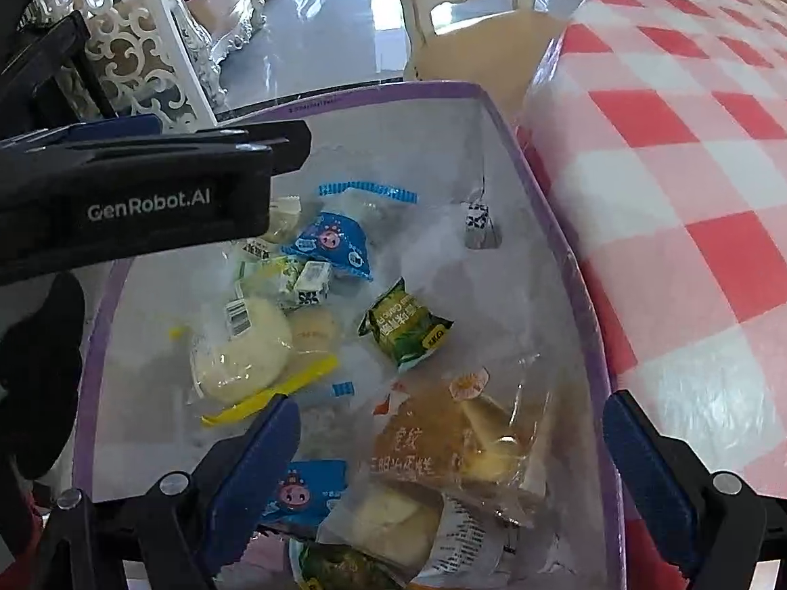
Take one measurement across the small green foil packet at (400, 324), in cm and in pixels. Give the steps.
Physical span ≈ 5.2 cm
Endpoints: (375, 301), (432, 352)
Apparent span = √((432 − 375)² + (352 − 301)²) = 76 px
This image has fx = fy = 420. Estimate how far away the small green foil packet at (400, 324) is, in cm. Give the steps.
Depth = focal length × physical span / apparent span = 420 × 5.2 / 76 = 28.7 cm
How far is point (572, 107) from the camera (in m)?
0.228
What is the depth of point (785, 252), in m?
0.174
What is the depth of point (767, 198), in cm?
19.4
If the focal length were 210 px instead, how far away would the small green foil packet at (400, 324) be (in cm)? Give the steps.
Depth = focal length × physical span / apparent span = 210 × 5.2 / 76 = 14.4 cm
